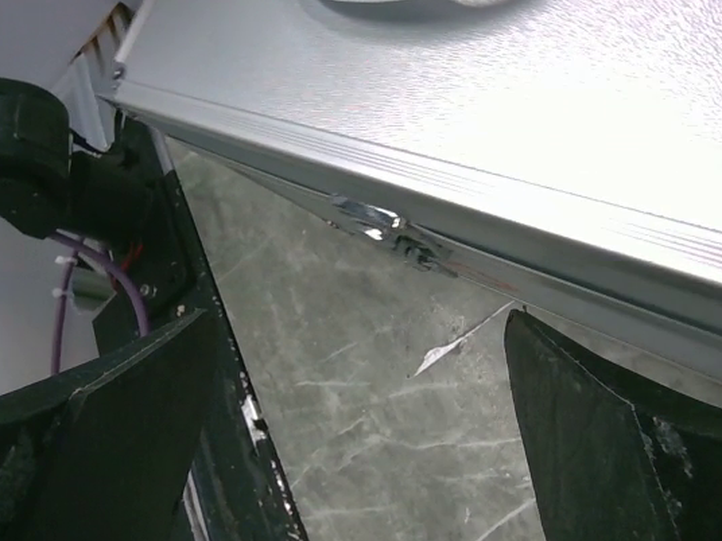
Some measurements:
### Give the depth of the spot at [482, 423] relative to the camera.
25.2 cm

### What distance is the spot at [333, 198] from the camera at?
16.3 cm

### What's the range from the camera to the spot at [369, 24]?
13.3 cm

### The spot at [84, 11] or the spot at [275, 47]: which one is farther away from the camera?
the spot at [84, 11]

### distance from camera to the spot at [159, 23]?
19.2 cm

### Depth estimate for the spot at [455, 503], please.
25.0 cm

